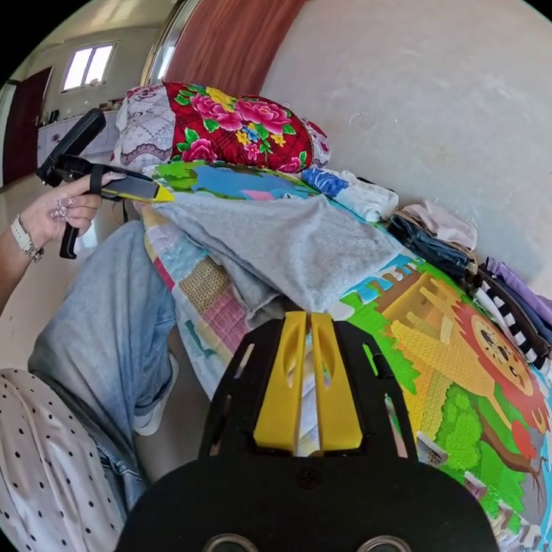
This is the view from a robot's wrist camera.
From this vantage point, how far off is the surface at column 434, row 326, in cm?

The camera is 28.8 centimeters from the surface at column 434, row 326.

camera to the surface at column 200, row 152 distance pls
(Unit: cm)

Approximately 65.4 centimeters.

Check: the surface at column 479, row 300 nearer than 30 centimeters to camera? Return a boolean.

false

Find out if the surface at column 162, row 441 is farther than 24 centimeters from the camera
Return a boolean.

true

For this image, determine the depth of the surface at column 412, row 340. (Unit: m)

About 0.245 meters.

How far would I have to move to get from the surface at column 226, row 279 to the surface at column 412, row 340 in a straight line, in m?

I get 0.277 meters.

